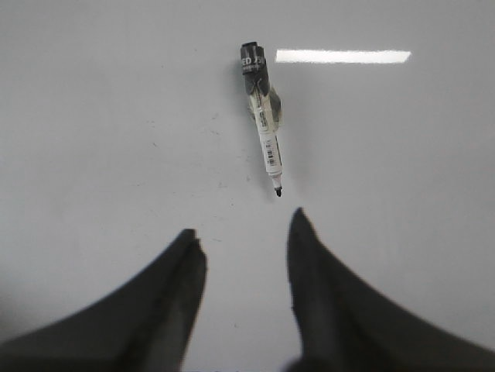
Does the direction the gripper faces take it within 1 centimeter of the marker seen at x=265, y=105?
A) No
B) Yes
A) No
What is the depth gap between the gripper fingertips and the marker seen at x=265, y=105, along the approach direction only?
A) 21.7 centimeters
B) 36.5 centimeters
A) 21.7 centimeters
